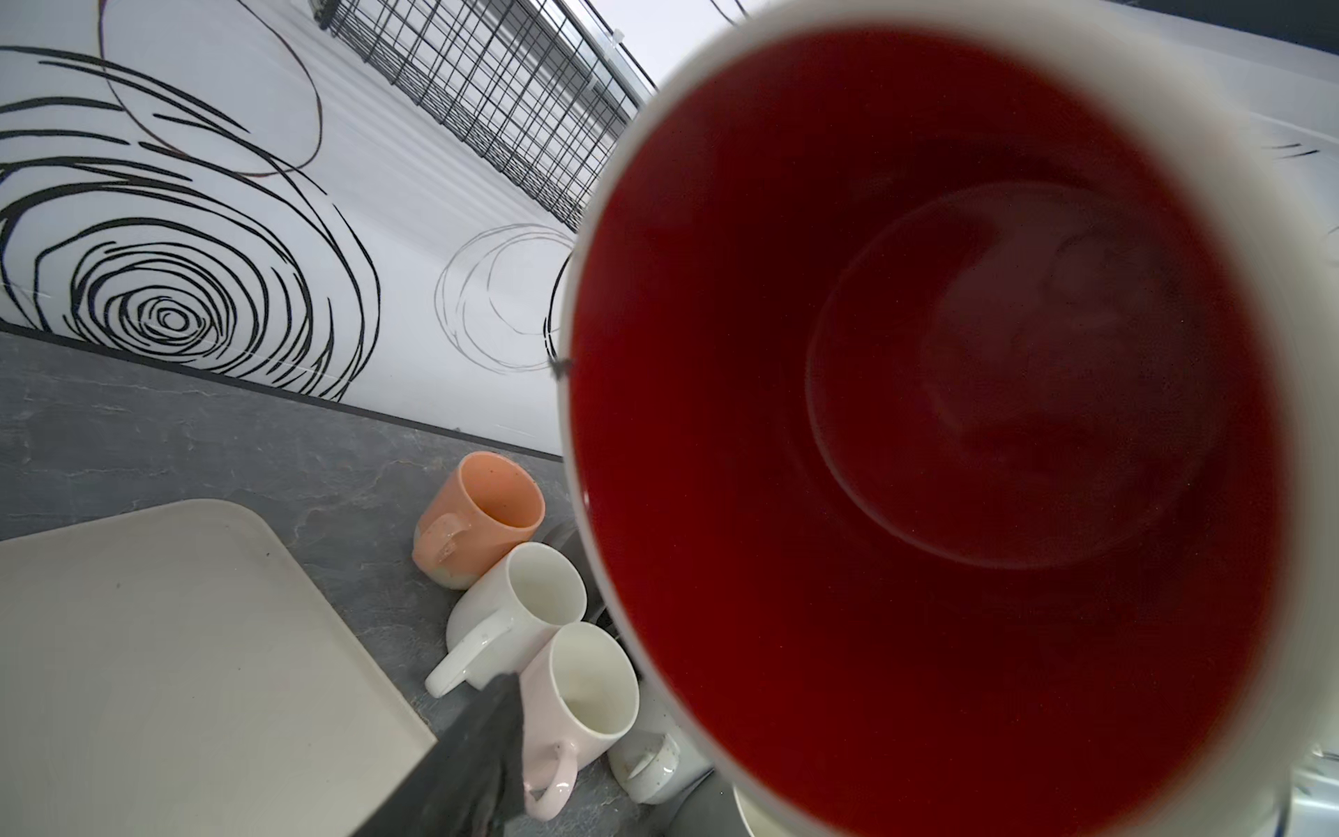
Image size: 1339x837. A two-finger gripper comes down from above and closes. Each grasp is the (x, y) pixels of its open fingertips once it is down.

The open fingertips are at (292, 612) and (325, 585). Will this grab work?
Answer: Yes

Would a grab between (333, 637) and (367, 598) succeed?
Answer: No

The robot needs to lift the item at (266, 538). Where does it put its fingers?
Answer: [[292, 612], [324, 585]]

